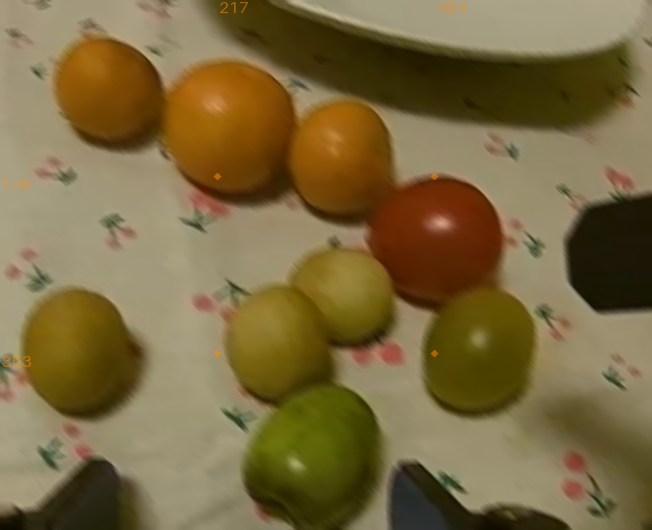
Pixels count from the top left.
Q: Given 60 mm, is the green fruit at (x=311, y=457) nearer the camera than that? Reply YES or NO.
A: NO
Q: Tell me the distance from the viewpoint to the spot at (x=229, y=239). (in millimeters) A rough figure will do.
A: About 221 mm
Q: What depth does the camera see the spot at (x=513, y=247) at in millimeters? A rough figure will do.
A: About 237 mm
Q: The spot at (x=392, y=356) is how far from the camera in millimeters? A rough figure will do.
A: About 200 mm
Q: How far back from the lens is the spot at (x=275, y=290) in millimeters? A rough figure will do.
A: About 182 mm
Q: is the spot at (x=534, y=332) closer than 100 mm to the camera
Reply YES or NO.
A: NO
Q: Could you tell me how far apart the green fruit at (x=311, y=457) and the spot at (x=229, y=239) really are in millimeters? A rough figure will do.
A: About 86 mm
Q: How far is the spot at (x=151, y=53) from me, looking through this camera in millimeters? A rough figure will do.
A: About 273 mm
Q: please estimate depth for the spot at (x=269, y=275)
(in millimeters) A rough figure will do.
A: About 215 mm
